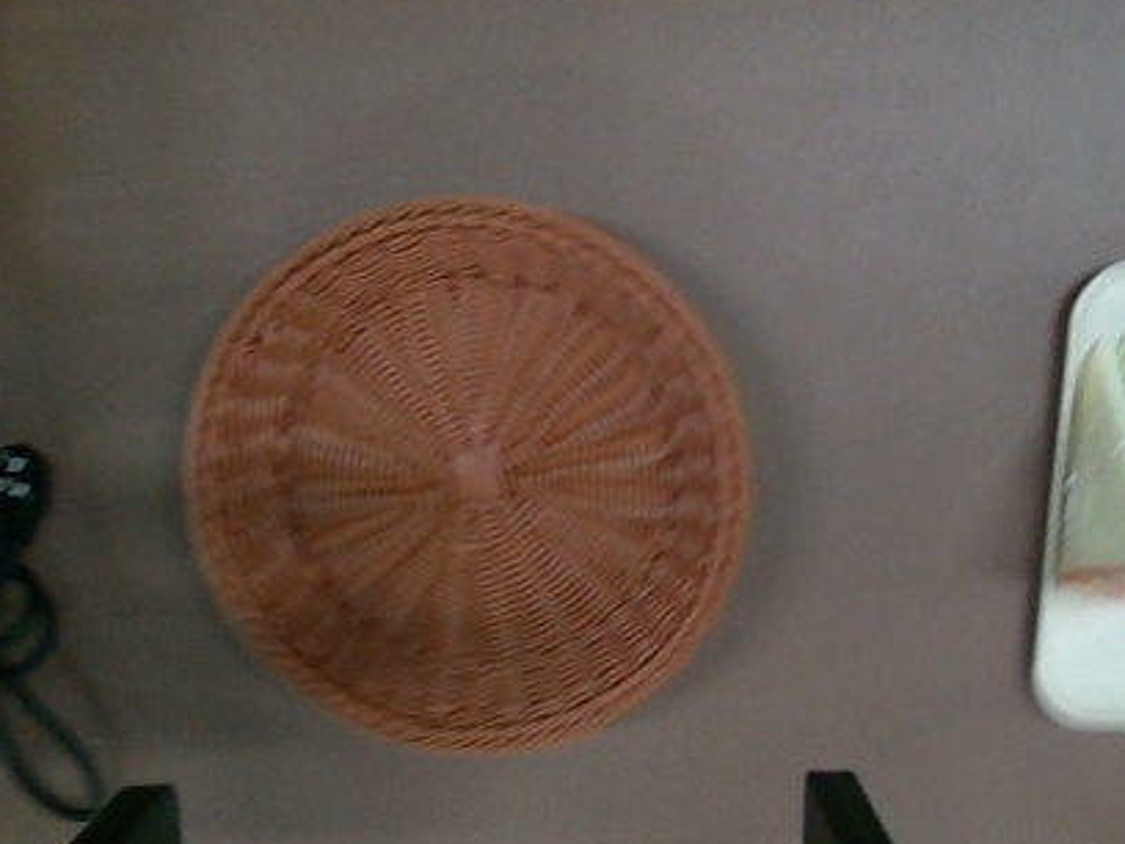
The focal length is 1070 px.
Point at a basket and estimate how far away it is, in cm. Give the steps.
Position in the image: (472, 448)
Edges: (186, 475), (748, 475)
Span in pixels = 748 − 186 = 562 px
Physical span ≈ 29.2 cm
Distance = focal length × physical span / span in pixels = 1070 × 29.2 / 562 = 55.6 cm
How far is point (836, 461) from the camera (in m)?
0.61
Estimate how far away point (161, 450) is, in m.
0.61
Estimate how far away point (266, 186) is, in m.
0.58
